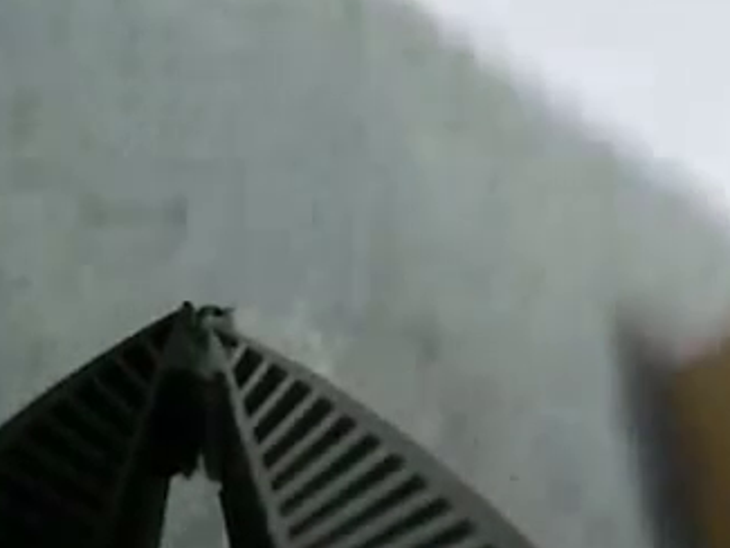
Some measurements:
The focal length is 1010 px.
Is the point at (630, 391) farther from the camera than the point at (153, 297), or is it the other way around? The point at (630, 391).
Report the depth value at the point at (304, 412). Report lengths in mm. About 113 mm.
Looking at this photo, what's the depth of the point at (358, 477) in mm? About 102 mm.
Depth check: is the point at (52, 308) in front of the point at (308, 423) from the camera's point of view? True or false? False.
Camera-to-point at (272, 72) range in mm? About 364 mm.
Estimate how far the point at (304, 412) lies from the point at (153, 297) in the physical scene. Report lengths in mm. About 157 mm.
